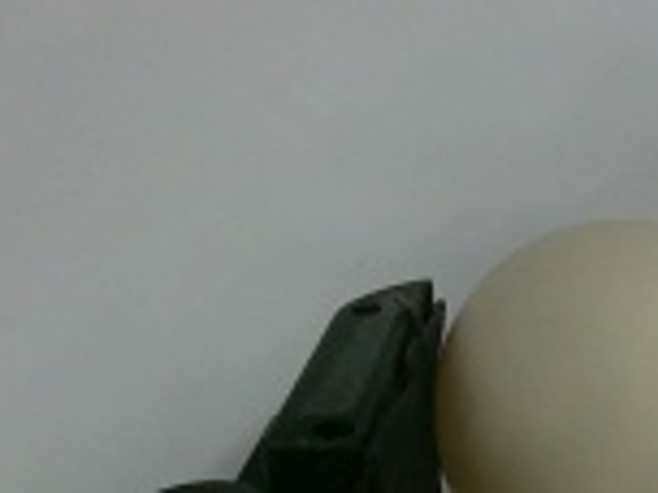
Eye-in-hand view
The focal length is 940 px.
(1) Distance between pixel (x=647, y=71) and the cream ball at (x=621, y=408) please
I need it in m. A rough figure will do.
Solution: I'd say 0.11 m.
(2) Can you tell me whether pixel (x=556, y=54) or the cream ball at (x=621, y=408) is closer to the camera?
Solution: The cream ball at (x=621, y=408) is nearer.
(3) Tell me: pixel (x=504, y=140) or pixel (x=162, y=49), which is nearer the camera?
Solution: Pixel (x=504, y=140), by the look of it.
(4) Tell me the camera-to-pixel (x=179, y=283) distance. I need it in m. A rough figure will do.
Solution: Roughly 0.17 m from the viewpoint.
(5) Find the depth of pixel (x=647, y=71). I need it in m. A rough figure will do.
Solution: 0.17 m.
